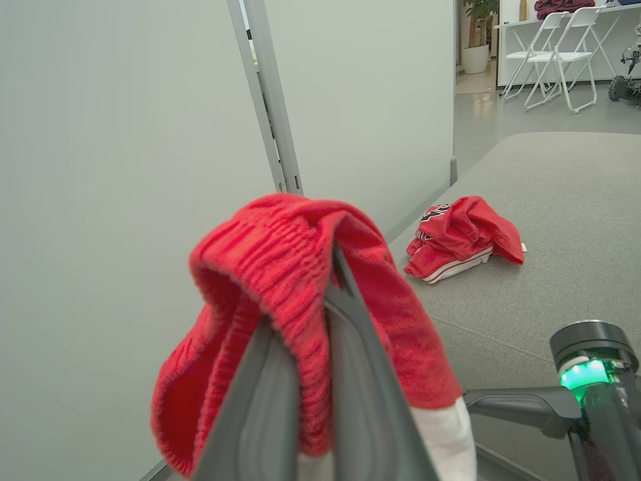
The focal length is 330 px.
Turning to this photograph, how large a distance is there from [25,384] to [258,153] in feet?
1.894

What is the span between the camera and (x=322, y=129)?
2.771 ft

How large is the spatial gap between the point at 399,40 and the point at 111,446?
50.64 inches

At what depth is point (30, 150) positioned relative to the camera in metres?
0.409

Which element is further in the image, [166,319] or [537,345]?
[166,319]

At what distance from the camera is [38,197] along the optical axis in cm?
43.0

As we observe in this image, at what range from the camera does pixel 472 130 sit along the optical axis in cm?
287.4

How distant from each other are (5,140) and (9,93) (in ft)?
0.197

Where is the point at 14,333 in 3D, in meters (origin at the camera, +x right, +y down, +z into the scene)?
(-0.446, 0.136, 0.443)

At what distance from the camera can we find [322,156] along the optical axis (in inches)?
34.19

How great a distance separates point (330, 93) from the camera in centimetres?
83.8

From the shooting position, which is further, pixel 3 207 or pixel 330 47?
pixel 330 47

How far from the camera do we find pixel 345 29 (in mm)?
824

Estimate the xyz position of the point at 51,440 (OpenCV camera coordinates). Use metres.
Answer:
(-0.445, 0.334, 0.508)

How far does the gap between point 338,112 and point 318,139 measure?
0.107 meters

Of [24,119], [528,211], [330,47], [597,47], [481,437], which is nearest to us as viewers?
[24,119]

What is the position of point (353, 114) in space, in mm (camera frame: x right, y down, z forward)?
(96, -362, 926)

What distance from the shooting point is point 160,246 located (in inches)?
23.11

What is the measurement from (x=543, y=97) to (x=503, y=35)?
79.5 centimetres

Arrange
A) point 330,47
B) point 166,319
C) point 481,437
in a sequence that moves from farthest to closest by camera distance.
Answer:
point 330,47
point 166,319
point 481,437

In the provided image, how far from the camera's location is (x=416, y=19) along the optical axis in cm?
106.6

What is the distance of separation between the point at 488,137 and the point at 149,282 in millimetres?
2771

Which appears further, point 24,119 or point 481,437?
point 481,437
